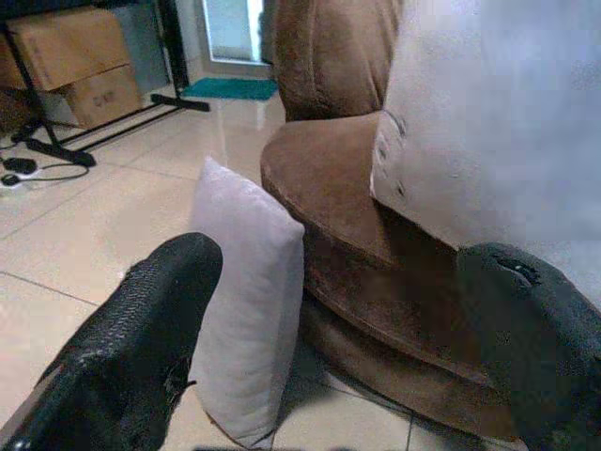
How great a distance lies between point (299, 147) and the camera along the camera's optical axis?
23.45 inches

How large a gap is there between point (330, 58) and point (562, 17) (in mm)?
490

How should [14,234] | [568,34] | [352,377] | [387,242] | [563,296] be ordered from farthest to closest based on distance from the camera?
[14,234] → [352,377] → [387,242] → [568,34] → [563,296]

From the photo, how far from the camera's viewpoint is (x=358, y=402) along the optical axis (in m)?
0.666

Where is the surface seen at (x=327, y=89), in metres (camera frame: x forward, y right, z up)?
(0.682, 0.034, 0.244)

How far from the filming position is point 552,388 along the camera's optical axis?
67 millimetres

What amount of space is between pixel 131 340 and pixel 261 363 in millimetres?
486

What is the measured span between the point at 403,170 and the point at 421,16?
12.1 centimetres

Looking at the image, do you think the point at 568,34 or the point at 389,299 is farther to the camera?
the point at 389,299

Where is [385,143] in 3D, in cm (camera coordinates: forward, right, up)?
(35.7, 7.2, 7.7)

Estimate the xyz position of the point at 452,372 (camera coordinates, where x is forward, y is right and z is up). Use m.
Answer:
(0.494, 0.186, -0.189)

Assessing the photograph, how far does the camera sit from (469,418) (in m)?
0.546

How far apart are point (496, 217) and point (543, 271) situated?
0.718ft

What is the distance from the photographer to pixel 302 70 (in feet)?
2.168

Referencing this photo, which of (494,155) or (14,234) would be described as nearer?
(494,155)

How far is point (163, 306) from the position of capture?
2.71 inches

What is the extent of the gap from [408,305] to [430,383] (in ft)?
0.517

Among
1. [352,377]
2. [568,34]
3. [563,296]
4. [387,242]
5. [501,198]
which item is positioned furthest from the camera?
[352,377]

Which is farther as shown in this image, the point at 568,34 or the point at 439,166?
the point at 439,166

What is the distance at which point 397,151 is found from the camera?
339mm

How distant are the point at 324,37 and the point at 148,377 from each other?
0.678 m

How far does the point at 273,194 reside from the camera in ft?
1.936

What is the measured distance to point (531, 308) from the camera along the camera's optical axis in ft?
0.237
